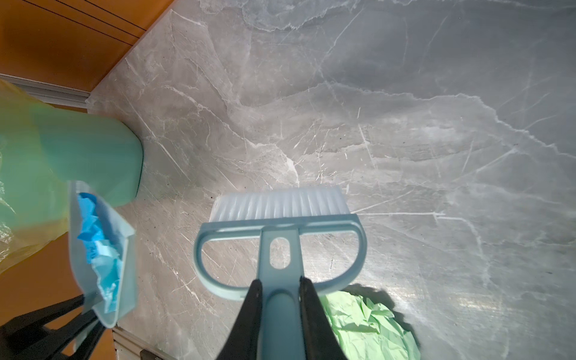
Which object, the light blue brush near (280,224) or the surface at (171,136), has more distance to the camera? surface at (171,136)
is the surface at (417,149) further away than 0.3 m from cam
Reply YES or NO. NO.
